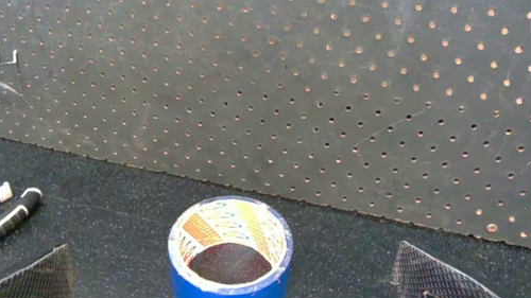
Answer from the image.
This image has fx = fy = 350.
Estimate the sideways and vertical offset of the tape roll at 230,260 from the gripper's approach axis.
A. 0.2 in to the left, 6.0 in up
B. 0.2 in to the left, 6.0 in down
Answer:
B.
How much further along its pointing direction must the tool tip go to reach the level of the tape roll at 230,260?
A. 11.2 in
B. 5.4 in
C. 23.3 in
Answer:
B.
